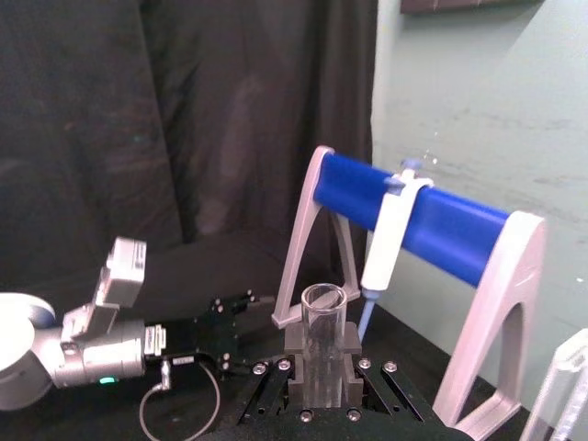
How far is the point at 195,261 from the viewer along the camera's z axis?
749 mm

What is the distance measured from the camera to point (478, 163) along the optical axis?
28.13 inches

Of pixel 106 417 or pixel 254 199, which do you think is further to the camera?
pixel 254 199

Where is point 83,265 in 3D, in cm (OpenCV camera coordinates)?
(-42.5, 8.9, 72.6)

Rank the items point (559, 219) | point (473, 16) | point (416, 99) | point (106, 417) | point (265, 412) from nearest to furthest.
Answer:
point (265, 412)
point (106, 417)
point (559, 219)
point (473, 16)
point (416, 99)

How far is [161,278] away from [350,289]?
1.175ft

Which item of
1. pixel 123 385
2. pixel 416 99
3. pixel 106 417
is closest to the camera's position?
pixel 106 417

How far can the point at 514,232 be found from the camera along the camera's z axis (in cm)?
28.4

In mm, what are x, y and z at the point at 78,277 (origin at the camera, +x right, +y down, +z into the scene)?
(-421, 111, 704)

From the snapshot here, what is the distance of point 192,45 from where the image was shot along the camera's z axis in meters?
0.671

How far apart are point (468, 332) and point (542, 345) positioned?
0.523 meters

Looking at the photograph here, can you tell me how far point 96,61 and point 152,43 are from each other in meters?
0.098

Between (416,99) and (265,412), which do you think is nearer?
(265,412)

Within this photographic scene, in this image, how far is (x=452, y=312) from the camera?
0.851 metres

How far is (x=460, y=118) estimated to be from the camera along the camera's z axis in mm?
723

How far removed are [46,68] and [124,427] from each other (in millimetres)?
544

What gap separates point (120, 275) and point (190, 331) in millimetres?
143

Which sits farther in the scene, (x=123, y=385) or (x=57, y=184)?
(x=57, y=184)

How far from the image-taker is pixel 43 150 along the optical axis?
612mm

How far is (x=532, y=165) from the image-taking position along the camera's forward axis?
0.633 metres

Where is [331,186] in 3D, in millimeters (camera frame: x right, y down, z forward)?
(50, -46, 481)

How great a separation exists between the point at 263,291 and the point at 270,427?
1.851 feet

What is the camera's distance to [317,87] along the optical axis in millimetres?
805
